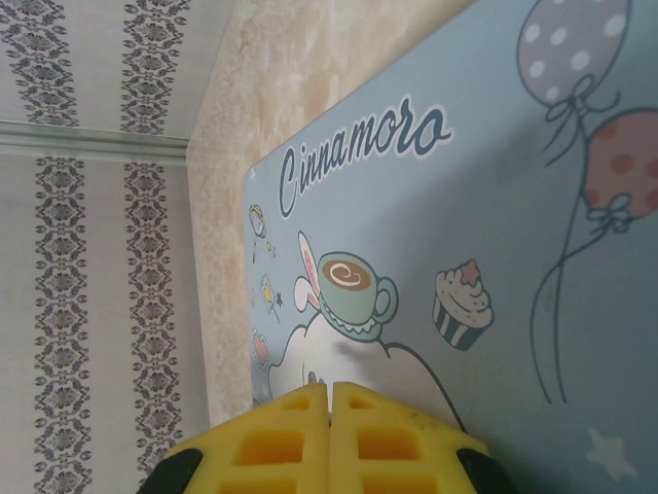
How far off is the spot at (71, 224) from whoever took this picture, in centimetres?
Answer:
67.4
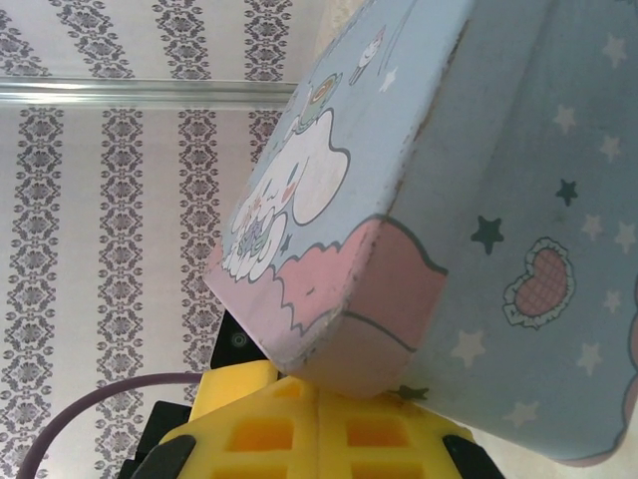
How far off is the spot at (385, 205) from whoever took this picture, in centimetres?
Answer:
6.1
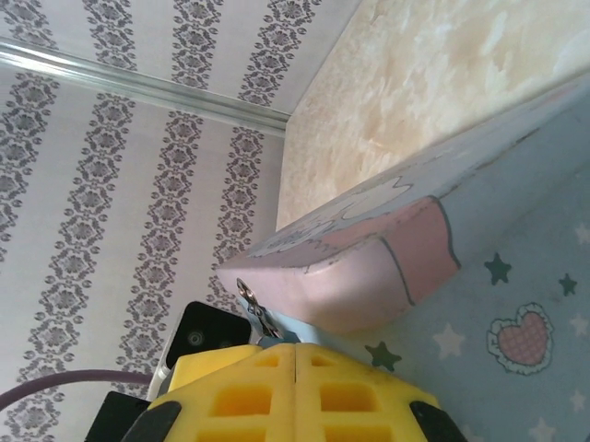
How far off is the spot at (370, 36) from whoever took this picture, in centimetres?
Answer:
42.1
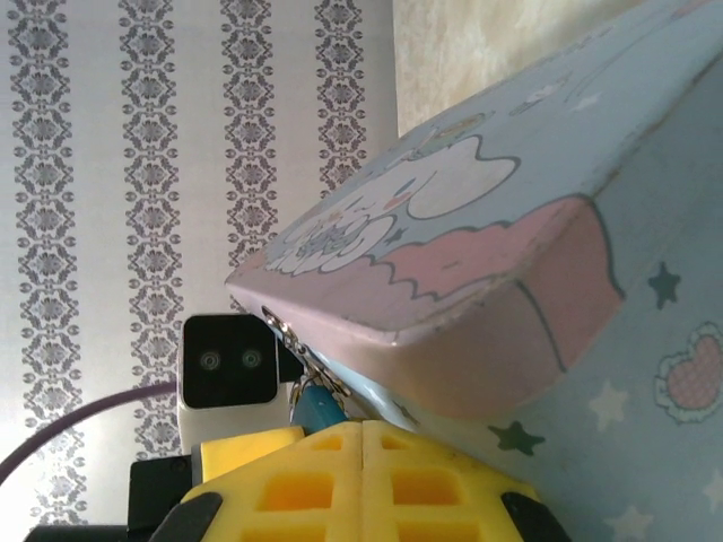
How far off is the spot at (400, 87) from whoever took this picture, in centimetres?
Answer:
58.3
